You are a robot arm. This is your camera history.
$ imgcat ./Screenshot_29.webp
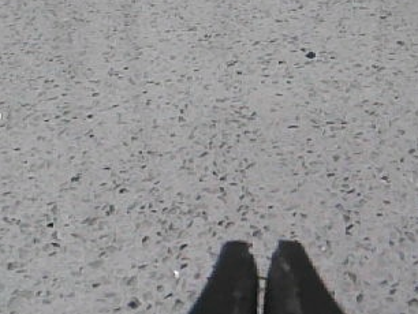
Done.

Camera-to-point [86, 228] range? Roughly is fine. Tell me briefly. Roughly 20 cm from the viewpoint.
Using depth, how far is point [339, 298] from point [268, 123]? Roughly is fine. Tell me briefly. approx 8 cm
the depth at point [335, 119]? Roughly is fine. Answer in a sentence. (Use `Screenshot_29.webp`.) I'd say 23 cm.
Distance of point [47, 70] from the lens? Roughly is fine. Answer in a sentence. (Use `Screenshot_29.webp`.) I'd say 27 cm.
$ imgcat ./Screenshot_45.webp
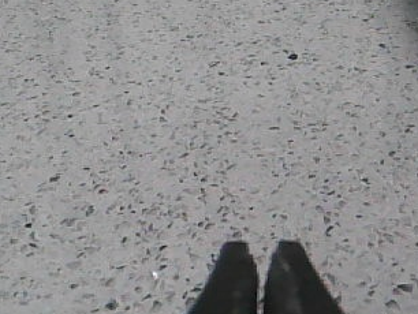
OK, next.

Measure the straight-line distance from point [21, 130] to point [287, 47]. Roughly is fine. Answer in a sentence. They're about 11 cm apart.
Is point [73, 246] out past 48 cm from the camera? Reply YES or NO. NO
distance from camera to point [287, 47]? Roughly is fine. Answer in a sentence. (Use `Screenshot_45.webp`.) I'd estimate 27 cm.
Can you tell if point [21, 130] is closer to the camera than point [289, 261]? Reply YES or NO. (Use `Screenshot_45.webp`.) NO
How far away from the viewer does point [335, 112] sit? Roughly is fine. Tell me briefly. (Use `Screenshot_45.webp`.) Somewhere near 23 cm.
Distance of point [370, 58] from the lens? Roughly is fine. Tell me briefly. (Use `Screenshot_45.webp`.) Close to 26 cm.
